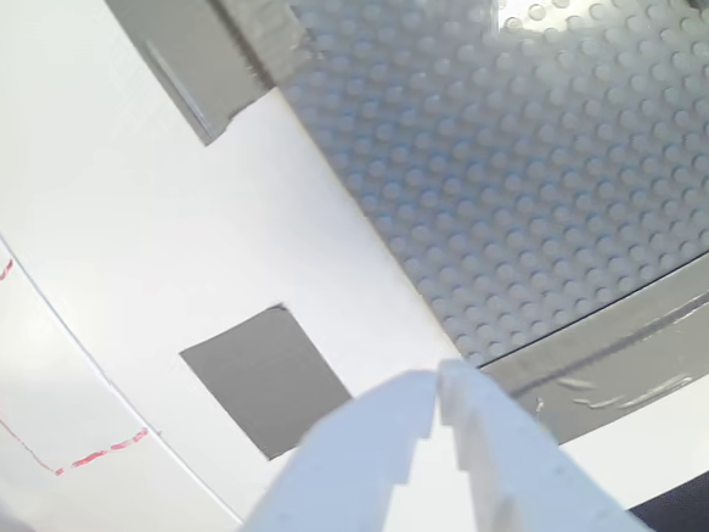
The point at (354, 331) sits deeper in the scene than the point at (656, 197), by 1.7 inches.
The point at (99, 317) has a depth from the camera of 9.7 inches.
Between the point at (113, 79) and the point at (318, 200), the distance is 3.2 inches.
The point at (197, 380) is farther from the camera than the point at (113, 79) by 1.9 inches.
The straight-line distance between the point at (507, 156) and the point at (656, 197) is 1.9 inches.
The segment joining the point at (99, 317) and the point at (354, 331) has a length of 4.1 inches.
Measured from the camera, the point at (507, 156) is 7.4 inches away.
